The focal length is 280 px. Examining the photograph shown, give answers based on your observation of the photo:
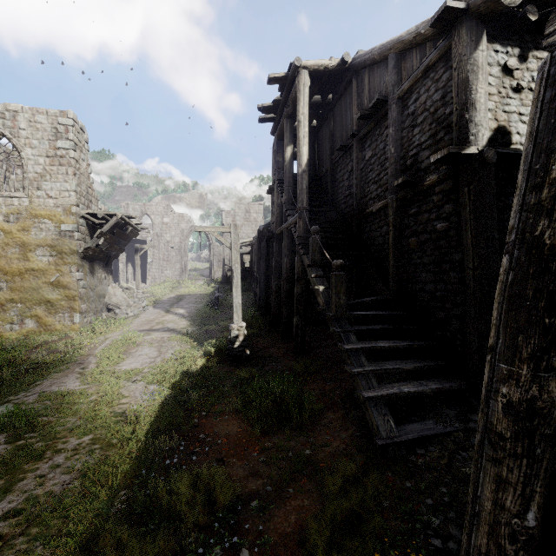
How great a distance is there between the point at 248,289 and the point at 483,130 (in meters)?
25.2

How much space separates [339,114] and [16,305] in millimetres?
17657

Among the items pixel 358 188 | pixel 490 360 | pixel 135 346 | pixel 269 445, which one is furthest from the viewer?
pixel 135 346

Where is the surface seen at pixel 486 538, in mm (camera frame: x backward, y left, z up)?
(-2381, -1782, -2228)

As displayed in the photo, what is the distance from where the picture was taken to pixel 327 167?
13.2 metres

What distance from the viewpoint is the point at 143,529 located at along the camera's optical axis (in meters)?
3.25

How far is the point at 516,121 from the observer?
18.5 ft

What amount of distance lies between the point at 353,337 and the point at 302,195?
5656mm

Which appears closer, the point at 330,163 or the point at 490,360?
the point at 490,360

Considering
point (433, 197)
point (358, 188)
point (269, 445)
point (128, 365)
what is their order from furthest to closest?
point (358, 188) > point (128, 365) > point (433, 197) > point (269, 445)

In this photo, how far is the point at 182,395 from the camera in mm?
7160

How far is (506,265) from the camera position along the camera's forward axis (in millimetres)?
2266

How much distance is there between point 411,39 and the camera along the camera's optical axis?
715cm

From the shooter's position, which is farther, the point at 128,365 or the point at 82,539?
the point at 128,365

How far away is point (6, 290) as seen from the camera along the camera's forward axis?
13.5 m

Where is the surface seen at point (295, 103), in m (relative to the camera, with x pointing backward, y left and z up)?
(-11.16, -0.72, 6.99)

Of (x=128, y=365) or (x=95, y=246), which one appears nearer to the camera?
(x=128, y=365)

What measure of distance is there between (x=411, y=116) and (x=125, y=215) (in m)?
14.9

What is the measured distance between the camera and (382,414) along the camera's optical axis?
4.94m

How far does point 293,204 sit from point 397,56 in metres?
6.03

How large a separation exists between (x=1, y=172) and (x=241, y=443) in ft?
73.9

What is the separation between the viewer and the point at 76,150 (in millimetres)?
14742

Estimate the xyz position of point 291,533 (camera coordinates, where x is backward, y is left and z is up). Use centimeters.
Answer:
(-335, -16, -308)
